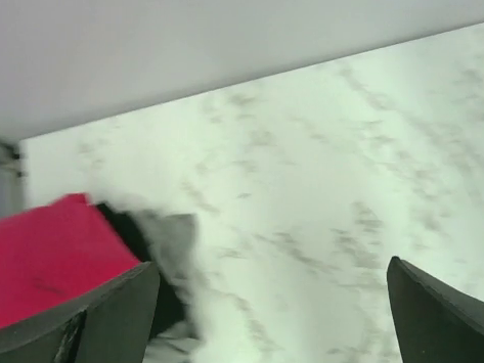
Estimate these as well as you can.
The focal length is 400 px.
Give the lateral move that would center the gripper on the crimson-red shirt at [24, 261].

left by 24.2 centimeters

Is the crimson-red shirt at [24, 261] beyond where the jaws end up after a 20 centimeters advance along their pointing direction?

nope

